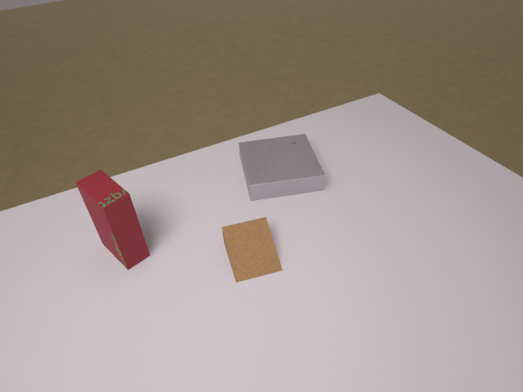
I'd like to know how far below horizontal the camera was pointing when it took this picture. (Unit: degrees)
41 degrees

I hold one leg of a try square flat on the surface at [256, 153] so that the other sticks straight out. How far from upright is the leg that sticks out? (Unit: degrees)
0 degrees

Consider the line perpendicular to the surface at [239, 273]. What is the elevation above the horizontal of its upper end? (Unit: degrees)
66 degrees

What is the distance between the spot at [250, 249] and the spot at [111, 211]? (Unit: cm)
13.0 cm

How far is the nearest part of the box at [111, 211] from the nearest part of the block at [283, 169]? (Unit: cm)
12.4 cm

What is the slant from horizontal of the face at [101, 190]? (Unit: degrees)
0 degrees

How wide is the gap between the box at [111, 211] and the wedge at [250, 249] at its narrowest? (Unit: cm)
7.3 cm

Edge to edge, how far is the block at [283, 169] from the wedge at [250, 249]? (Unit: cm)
5.2 cm

